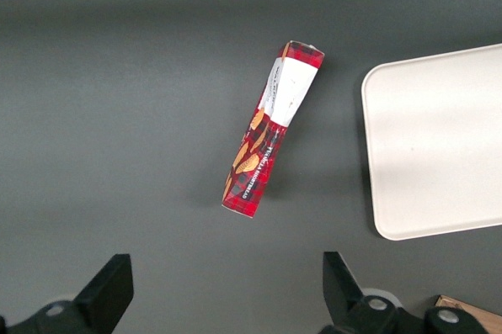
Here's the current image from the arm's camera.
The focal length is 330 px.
Query: need to line up on the tray seen at [449, 138], how much each way
(in centimeters)
Result: Relative to where the gripper currently aims, the tray seen at [449, 138] lies 30.6 cm to the right and 1.9 cm up.
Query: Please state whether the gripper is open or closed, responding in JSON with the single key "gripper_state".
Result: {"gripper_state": "open"}
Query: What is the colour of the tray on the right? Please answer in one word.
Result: Cream
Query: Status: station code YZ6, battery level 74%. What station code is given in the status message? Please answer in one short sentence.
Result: The station code is YZ6.
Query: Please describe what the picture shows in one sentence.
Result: The picture shows a narrow red plaid carton and part of a shallow tray on a plain grey surface, with dark gripper parts along the lower edge.
